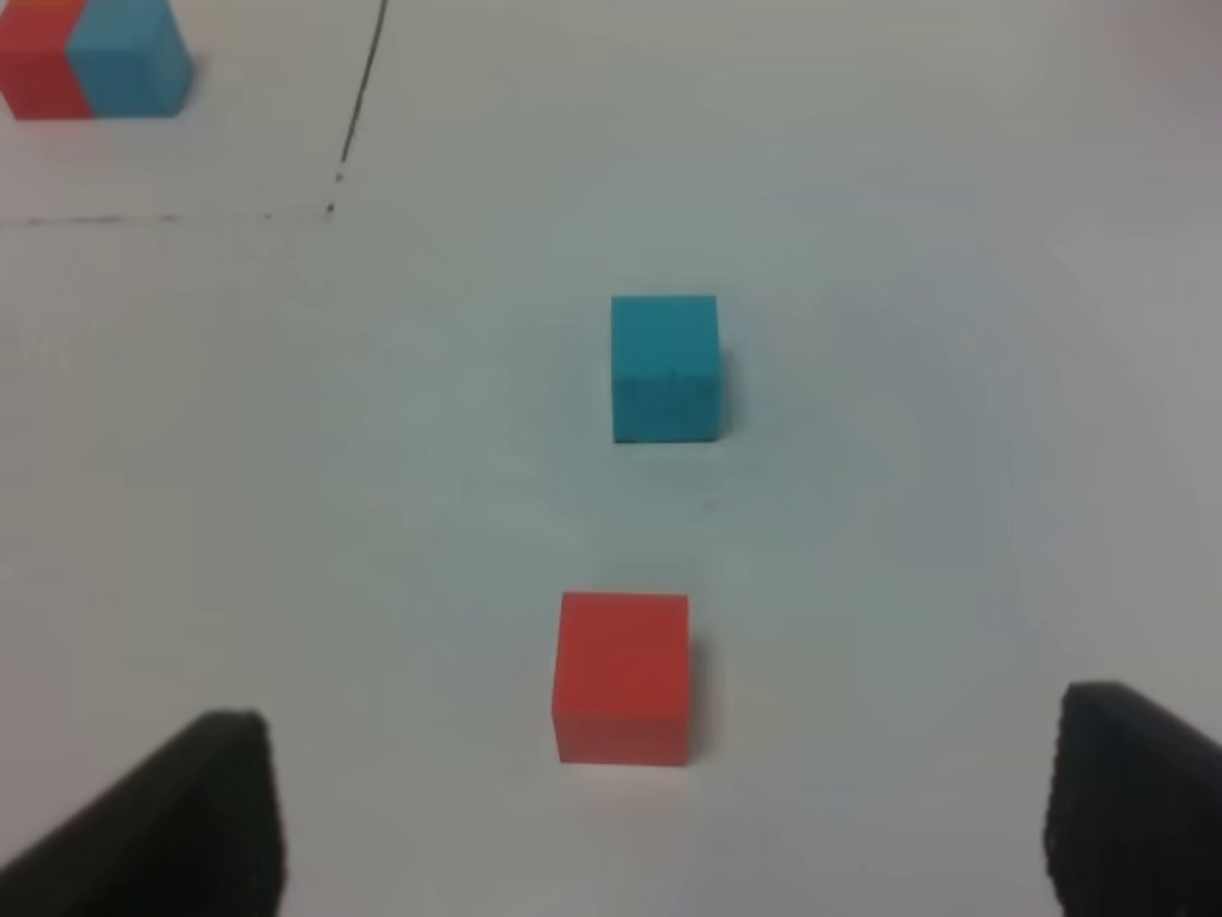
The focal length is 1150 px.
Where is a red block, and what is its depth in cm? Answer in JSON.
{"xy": [625, 675], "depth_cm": 32.5}
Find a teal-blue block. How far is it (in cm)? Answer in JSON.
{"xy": [663, 365], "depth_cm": 39.5}
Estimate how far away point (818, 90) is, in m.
0.55
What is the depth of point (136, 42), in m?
0.52
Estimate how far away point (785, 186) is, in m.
0.51
